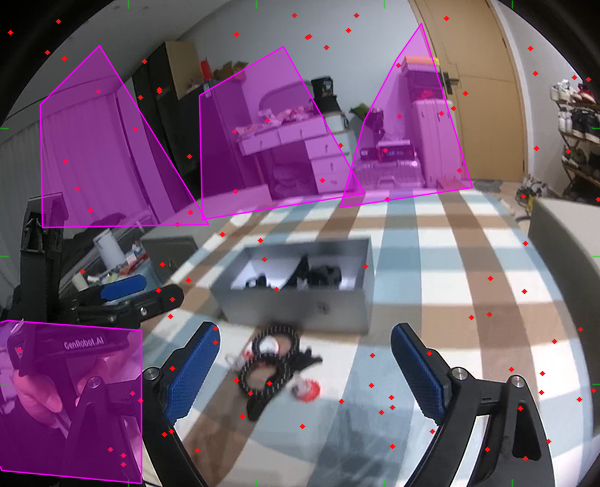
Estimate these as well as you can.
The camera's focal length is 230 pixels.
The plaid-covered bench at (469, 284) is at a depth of 9 inches.
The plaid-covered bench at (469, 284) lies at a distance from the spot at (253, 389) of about 11 inches.
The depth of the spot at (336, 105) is 58 inches.
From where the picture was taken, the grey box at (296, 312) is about 9 inches away.
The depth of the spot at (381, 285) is 11 inches.
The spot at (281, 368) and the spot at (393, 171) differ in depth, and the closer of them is the spot at (281, 368).
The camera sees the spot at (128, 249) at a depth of 52 inches.
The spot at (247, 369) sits 8 inches from the camera.
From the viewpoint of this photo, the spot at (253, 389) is 7 inches away.
